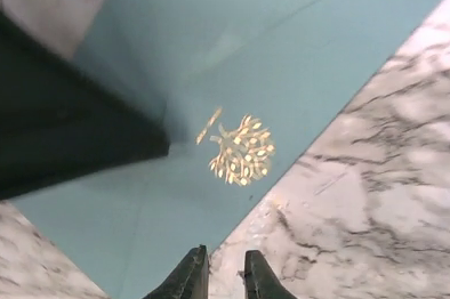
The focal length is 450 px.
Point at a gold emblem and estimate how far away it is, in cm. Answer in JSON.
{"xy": [240, 150], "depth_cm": 19.8}
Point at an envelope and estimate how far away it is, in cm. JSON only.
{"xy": [274, 29], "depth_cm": 18.1}
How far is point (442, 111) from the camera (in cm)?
17.2
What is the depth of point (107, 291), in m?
0.242
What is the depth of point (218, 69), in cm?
19.1
